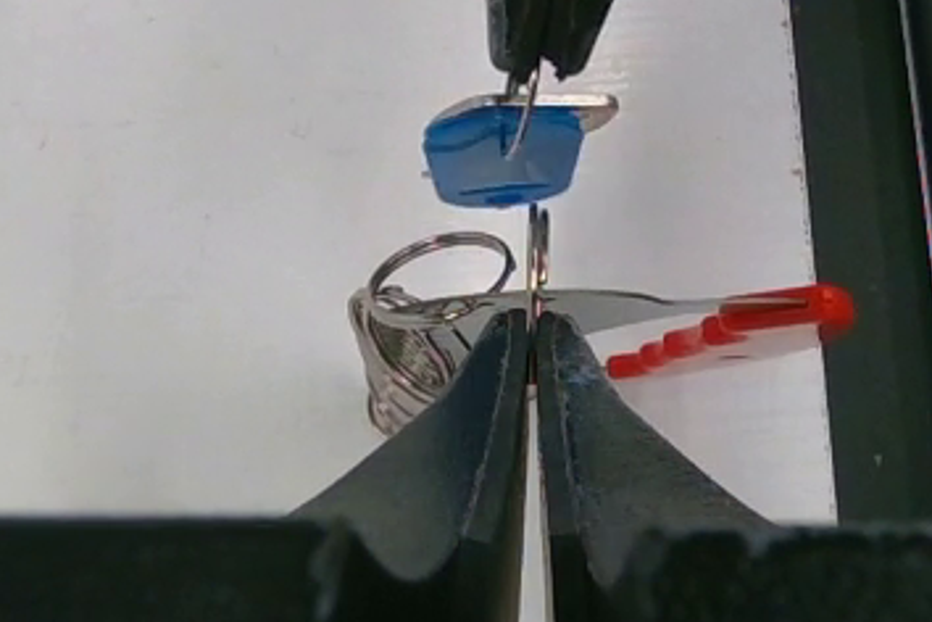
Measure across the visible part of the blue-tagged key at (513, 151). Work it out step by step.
True span ≈ 2.1 cm
Opposite edges: (425, 151), (580, 151)
Apparent span = 580 − 425 = 155 px
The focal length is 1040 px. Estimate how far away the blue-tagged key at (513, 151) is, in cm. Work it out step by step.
Distance from the camera = focal length × true span ÷ apparent span = 1040 × 2.1 ÷ 155 = 14.1 cm
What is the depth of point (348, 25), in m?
0.311
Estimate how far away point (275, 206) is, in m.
0.300
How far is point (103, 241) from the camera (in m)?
0.301
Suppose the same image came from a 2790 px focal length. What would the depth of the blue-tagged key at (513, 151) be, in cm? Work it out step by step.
Distance from the camera = focal length × true span ÷ apparent span = 2790 × 2.1 ÷ 155 = 37.8 cm
